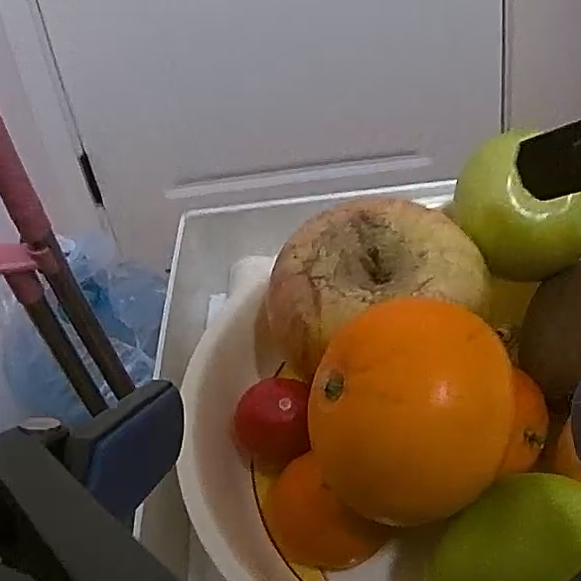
1. What gripper opening do I need for the large orange at [412, 396]?
1.9 inches wide.
2. Give me the depth of the white bowl.
Somewhere near 9.9 inches.
